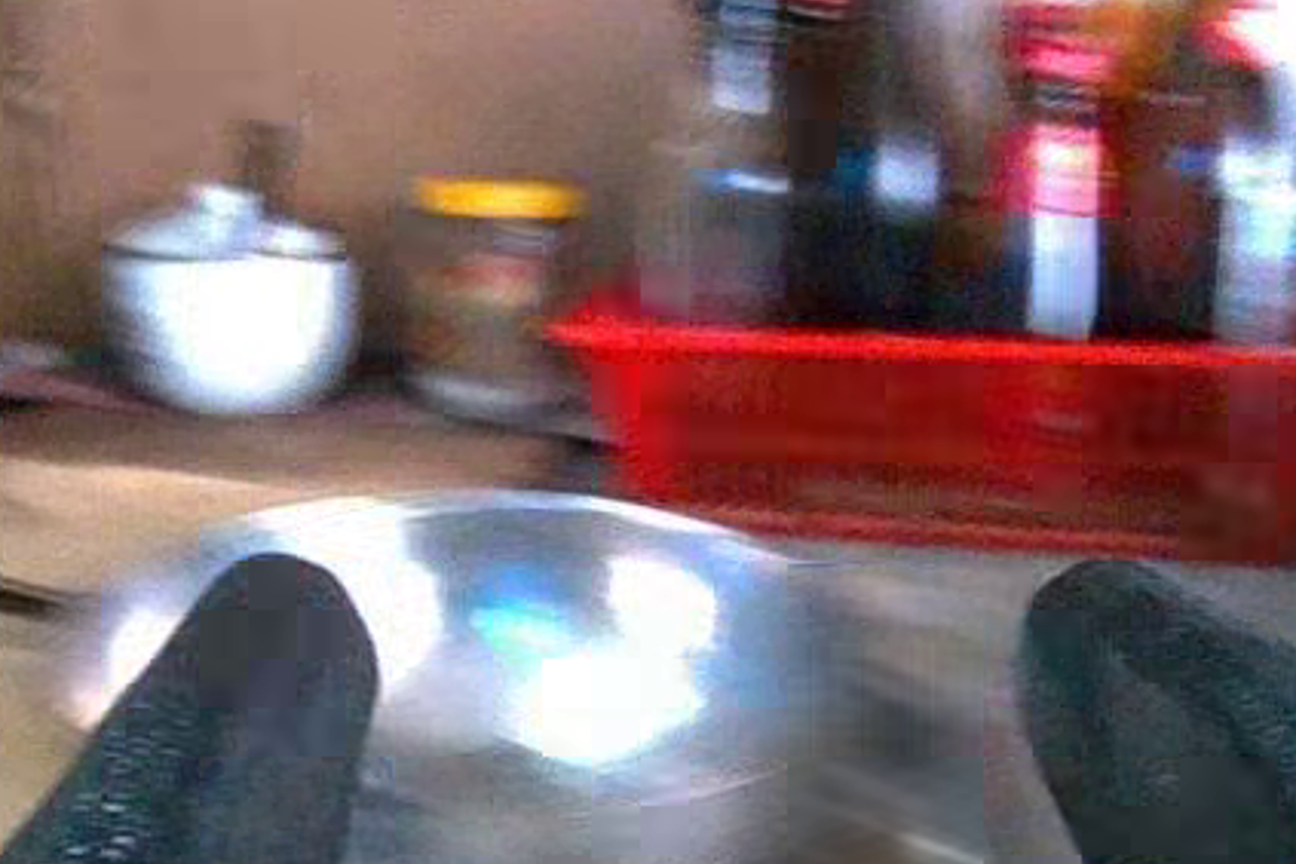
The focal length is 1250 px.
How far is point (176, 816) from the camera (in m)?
0.07
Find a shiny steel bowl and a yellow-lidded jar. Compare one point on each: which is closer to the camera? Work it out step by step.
Shiny steel bowl: at (614, 687), depth ≈ 25.7 cm
Yellow-lidded jar: at (485, 243), depth ≈ 59.1 cm
Depths: 25.7 < 59.1
Answer: shiny steel bowl
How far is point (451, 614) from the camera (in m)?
0.28
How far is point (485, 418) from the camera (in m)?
0.62
